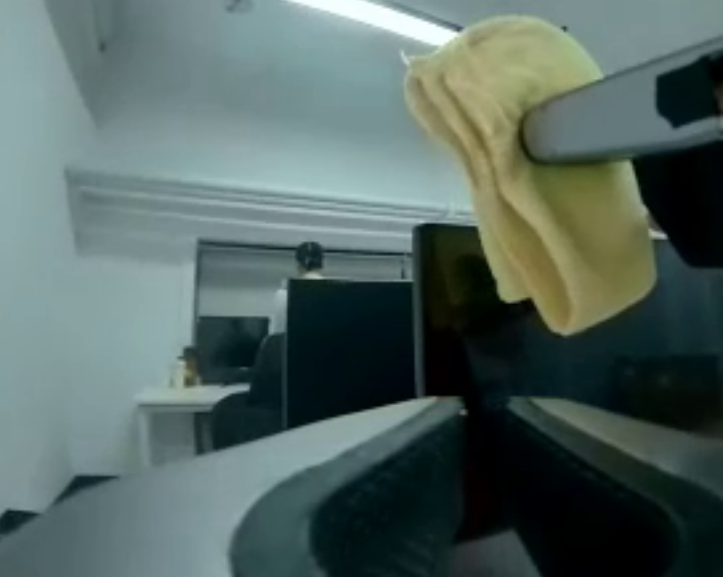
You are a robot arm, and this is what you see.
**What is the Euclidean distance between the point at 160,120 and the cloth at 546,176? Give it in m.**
3.59

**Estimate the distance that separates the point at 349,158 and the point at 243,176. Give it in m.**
0.92

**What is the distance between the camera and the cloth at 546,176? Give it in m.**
0.14

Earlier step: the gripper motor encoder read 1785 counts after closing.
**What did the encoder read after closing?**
The encoder read 1785 counts.

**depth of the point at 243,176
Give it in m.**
3.23

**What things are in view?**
Yellow cloth, gripper, monitors, desk, chair, person, ceiling light

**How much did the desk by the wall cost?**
Can't tell from the photo

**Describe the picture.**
A gripper holds up a yellow cloth in a white-walled office, with dark screens, a desk and a person in the background.

